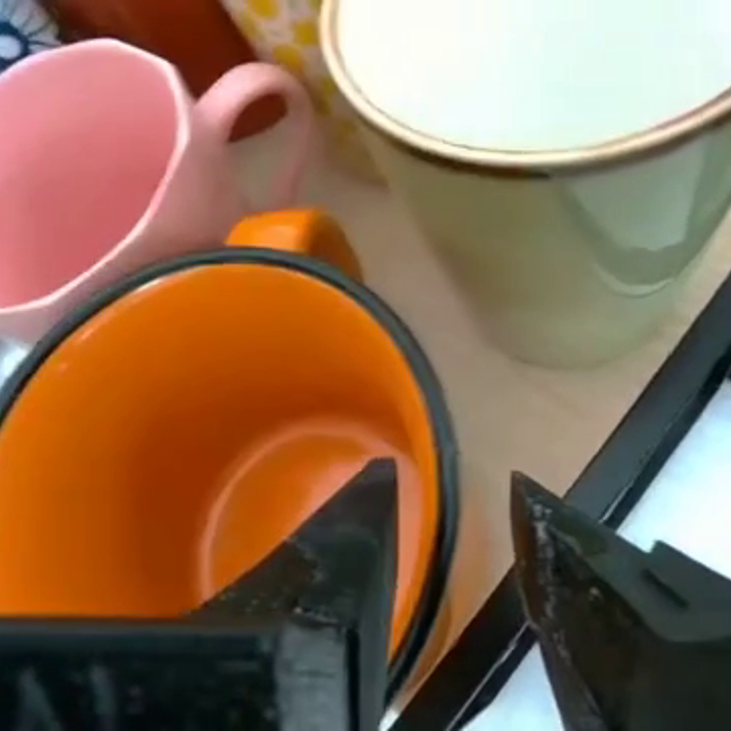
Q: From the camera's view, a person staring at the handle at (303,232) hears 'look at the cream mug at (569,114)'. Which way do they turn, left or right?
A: right
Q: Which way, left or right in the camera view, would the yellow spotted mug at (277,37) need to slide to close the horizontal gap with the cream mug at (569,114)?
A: right
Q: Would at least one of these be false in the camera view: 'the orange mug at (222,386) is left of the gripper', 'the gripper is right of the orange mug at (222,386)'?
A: no
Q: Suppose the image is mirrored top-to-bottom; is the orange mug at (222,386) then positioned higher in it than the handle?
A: yes
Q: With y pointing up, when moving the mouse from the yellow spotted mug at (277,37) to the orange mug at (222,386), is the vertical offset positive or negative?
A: negative
